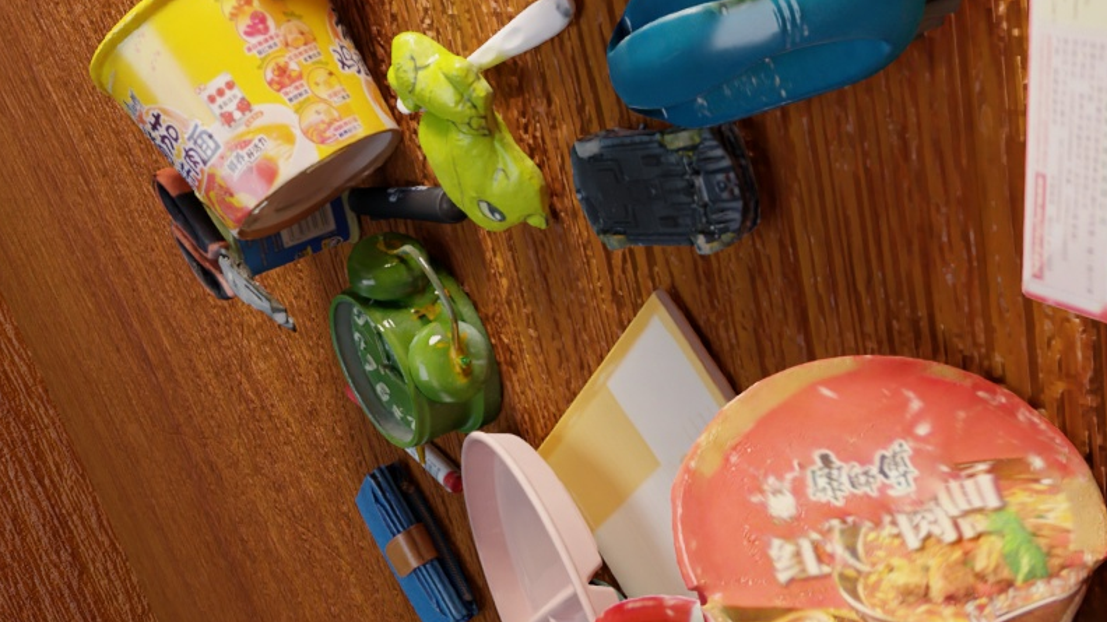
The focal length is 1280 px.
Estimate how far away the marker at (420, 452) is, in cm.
91.2
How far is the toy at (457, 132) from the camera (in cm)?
61.5
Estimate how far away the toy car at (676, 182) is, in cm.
51.3
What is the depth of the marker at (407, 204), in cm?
73.5
